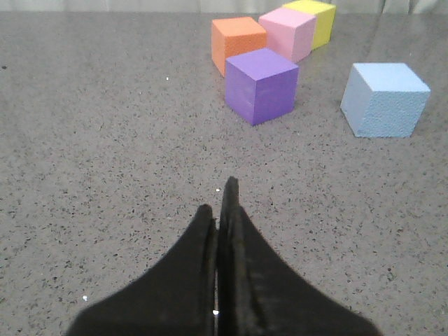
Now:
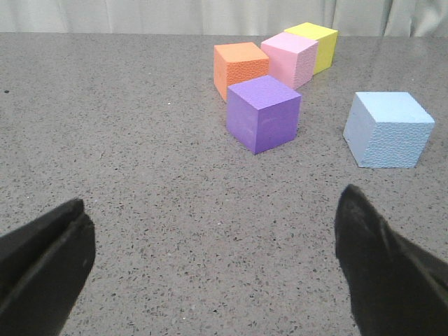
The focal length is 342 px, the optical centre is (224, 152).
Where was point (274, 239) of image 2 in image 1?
[272, 203]
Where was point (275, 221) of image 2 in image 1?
[272, 187]
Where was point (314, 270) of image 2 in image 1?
[310, 231]
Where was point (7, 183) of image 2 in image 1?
[7, 154]
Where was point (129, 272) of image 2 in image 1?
[130, 234]
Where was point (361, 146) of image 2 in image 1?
[358, 116]
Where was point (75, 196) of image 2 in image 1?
[75, 165]
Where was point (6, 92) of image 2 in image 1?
[4, 67]
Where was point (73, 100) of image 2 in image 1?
[70, 75]
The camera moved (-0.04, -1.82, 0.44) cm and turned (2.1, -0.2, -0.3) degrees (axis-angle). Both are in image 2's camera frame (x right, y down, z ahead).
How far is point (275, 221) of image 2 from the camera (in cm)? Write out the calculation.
Match in image 1: (272, 187)
Lens distortion: small
With the camera's turn undone = (272, 187) rotated by (-2.1, 0.2, 0.3) degrees = (273, 200)
Parallax in y = 200 - 221 = -21 px
Pixels from centre = 200 - 152 = 48 px
Depth = (focal length × move down - pixels from centre × move ahead) / parallax = (342 × (-1.82) - 48 × 0.44) / (-21) = (-622.44 - 21.12) / (-21) = -643.56 / (-21) = 30.6 cm
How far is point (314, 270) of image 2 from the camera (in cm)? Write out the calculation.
Match in image 1: (310, 231)
Lens distortion: small
With the camera's turn undone = (310, 231) rotated by (-2.1, 0.2, 0.3) degrees = (312, 245)
Parallax in y = 245 - 270 = -25 px
Pixels from centre = 245 - 152 = 93 px
Depth = (focal length × move down - pixels from centre × move ahead) / parallax = (342 × (-1.82) - 93 × 0.44) / (-25) = (-622.44 - 40.92) / (-25) = -663.36 / (-25) = 26.5 cm
